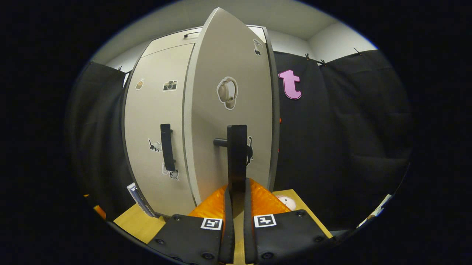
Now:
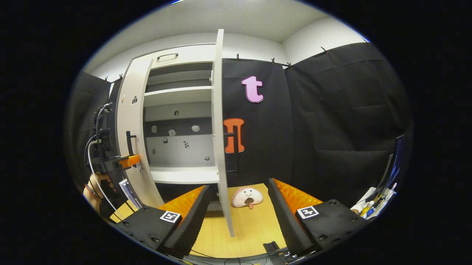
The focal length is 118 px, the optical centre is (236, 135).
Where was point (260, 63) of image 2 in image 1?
[294, 57]
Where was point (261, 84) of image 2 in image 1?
[298, 79]
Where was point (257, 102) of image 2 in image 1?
[295, 98]
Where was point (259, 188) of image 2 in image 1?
[291, 195]
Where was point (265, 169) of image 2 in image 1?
[298, 174]
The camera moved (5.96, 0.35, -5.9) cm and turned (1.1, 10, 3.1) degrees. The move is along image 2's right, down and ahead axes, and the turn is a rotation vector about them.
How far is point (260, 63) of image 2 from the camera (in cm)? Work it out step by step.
In image 1: (294, 57)
Lens distortion: too large to triangulate
Depth ≈ 48.9 cm
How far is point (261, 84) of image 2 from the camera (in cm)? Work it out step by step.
In image 1: (298, 79)
Lens distortion: too large to triangulate
Depth ≈ 49.4 cm
